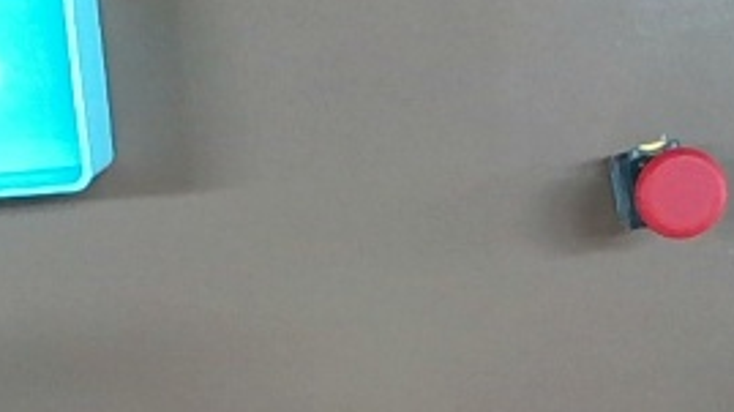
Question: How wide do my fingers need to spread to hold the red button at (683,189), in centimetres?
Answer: 3.7 cm

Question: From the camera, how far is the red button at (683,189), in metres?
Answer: 0.448 m

